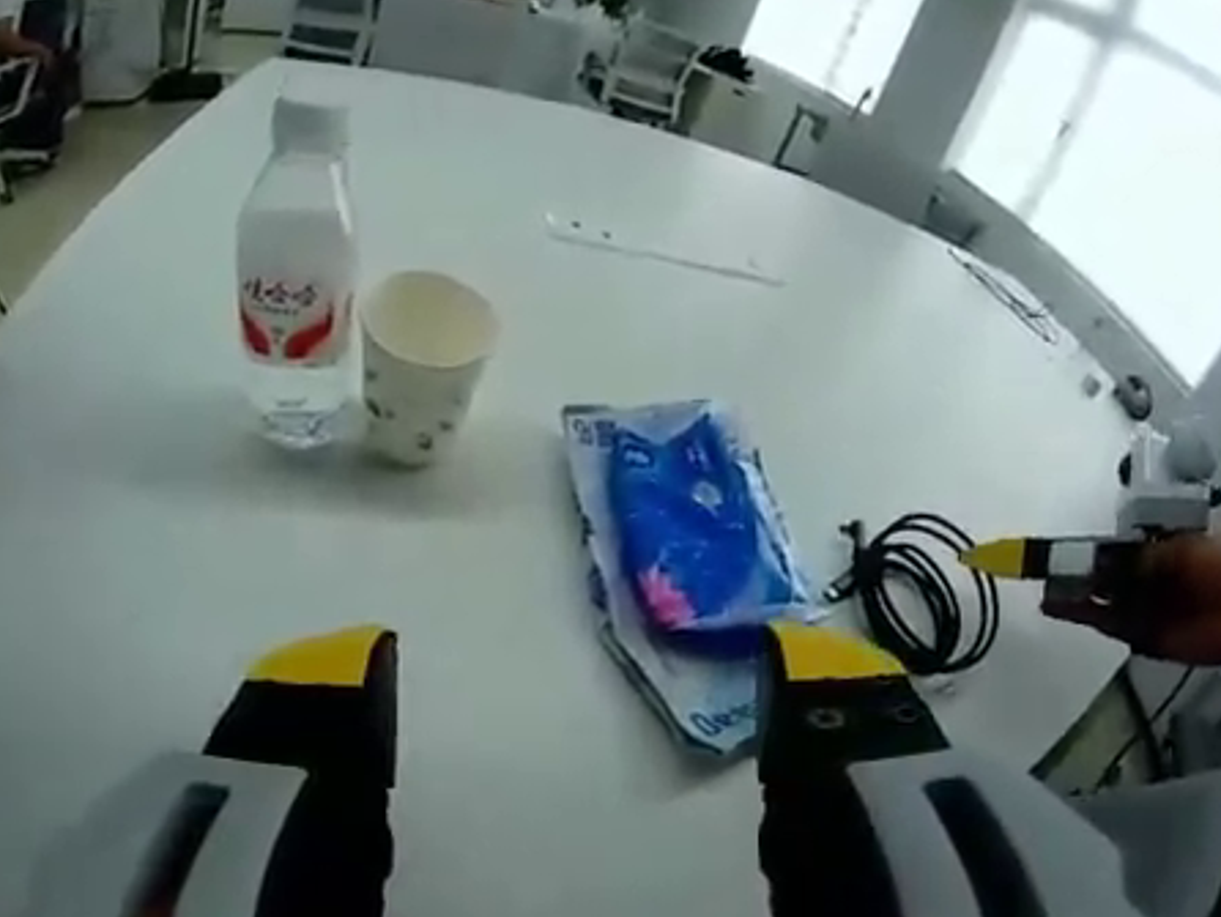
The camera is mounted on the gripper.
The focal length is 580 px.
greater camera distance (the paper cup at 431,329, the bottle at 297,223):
paper cup
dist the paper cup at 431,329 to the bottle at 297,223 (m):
0.091
